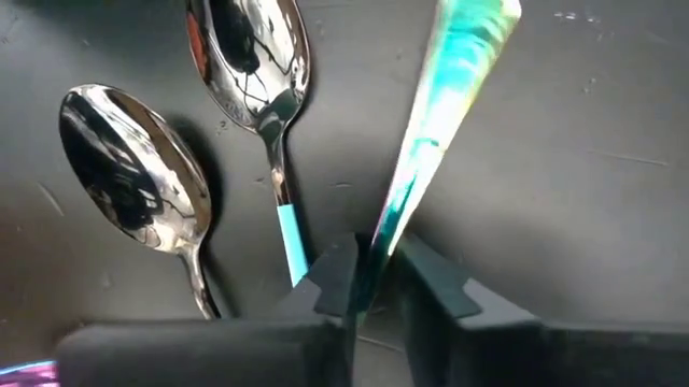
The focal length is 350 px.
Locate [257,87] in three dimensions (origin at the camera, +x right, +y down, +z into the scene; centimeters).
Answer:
(-2.4, -3.1, 10.0)

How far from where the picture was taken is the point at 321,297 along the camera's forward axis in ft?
0.213

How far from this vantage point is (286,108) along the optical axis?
4.04 inches

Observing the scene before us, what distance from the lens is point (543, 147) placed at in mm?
105

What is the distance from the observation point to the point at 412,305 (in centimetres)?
8.7

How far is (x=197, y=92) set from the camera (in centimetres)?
11.3

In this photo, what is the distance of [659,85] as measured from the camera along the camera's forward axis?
0.333 feet

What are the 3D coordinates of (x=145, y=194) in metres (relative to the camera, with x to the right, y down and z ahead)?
(-0.055, 0.000, 0.098)

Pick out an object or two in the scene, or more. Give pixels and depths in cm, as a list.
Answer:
- slim iridescent teal handle [444,102]: 10.0 cm

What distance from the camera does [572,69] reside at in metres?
0.103

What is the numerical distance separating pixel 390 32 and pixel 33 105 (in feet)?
0.397

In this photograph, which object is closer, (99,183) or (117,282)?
(99,183)

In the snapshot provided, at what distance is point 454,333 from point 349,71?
0.261 feet

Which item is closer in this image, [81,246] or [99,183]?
[99,183]

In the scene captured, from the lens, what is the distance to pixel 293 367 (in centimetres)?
3.7
